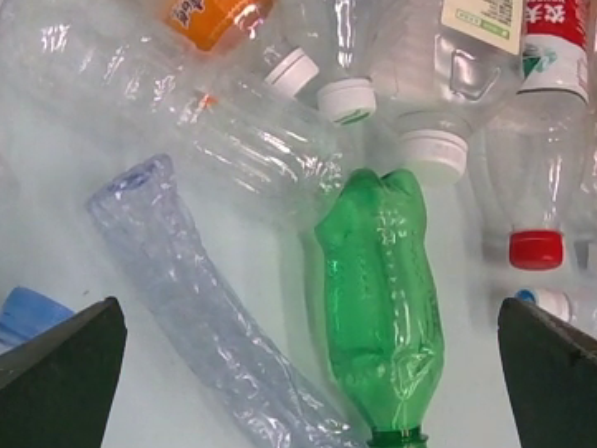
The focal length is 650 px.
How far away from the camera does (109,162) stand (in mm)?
339

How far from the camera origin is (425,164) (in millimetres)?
351

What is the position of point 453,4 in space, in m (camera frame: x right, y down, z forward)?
(0.082, -0.117, 0.342)

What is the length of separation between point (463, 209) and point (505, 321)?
0.282m

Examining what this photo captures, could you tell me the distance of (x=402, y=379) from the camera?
12.90 inches

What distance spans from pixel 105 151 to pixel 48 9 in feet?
0.242

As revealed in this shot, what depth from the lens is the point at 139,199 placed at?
289mm

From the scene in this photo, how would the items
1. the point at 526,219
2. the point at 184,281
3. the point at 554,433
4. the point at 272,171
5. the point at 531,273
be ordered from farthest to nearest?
the point at 531,273, the point at 526,219, the point at 272,171, the point at 184,281, the point at 554,433

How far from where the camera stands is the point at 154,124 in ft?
1.017

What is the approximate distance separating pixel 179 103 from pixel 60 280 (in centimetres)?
10.5

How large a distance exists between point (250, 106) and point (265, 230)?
7.5cm

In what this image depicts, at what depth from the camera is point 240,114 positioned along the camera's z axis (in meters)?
0.316

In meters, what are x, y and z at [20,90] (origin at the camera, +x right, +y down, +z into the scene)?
(-0.138, -0.067, 0.326)

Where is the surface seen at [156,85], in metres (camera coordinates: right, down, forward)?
(-0.067, -0.065, 0.306)

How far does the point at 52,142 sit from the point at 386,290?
186 millimetres

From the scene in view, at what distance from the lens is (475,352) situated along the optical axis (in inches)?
15.65

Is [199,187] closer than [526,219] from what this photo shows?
Yes

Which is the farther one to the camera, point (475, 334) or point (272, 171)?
point (475, 334)

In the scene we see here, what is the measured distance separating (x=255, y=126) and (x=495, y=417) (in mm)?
233

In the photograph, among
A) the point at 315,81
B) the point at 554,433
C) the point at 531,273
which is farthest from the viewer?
the point at 531,273

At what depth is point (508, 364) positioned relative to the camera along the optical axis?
0.459 ft

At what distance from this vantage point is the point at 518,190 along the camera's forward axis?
387 millimetres

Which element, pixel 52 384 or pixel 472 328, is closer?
pixel 52 384
